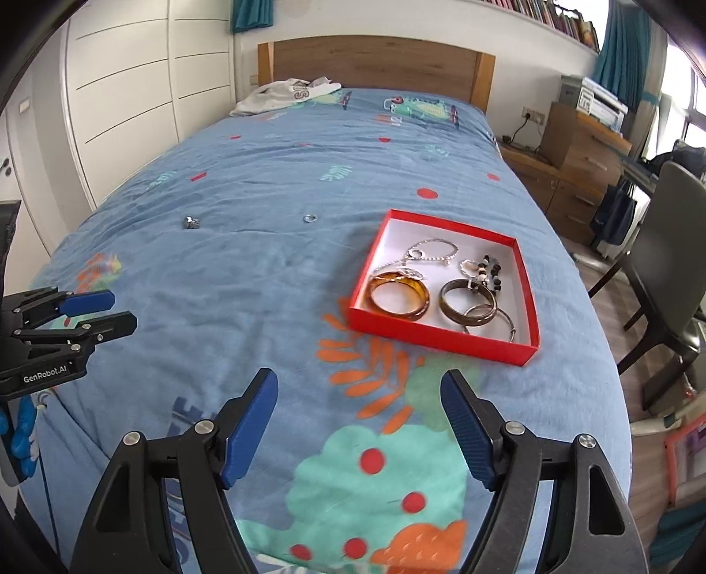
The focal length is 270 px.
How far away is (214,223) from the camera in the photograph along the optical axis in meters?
0.414

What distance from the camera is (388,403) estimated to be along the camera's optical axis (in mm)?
238

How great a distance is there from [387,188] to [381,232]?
20.8 cm

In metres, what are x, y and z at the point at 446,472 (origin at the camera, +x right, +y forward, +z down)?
(0.074, 0.189, 0.145)

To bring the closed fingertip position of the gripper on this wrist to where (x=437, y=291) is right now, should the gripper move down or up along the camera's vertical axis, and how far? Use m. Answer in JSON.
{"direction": "up", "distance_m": 0.049}

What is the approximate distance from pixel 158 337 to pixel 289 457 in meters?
0.219

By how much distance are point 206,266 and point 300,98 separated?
1299mm

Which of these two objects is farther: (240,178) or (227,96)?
(227,96)

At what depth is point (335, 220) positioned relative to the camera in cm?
41.8

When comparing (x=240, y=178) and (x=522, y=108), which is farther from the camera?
(x=522, y=108)

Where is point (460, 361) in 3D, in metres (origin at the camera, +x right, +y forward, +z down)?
(0.104, 0.263, 0.063)

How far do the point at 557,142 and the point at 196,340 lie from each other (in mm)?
1961

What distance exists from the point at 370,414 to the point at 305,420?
2.34 inches

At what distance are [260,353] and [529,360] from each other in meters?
0.295

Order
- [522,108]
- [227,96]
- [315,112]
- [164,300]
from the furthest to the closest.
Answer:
[227,96]
[522,108]
[315,112]
[164,300]

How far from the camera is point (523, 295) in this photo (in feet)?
0.982

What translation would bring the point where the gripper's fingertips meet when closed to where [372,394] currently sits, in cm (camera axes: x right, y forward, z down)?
(1.1, 11.3, 5.1)

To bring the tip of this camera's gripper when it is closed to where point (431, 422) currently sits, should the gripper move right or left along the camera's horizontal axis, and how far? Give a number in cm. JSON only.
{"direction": "right", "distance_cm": 6.4}

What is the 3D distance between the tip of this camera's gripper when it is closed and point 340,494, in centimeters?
13.1

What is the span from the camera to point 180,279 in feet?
1.085

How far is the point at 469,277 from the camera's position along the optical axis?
0.352 metres

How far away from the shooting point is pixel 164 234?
1.299ft

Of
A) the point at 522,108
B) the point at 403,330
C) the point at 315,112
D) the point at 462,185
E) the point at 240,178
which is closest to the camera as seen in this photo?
the point at 403,330

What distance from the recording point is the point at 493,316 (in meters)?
0.291

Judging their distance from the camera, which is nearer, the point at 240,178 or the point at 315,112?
the point at 240,178

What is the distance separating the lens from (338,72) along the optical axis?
4.282ft

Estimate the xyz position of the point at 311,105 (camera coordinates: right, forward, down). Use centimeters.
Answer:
(-24.6, 112.9, -101.4)
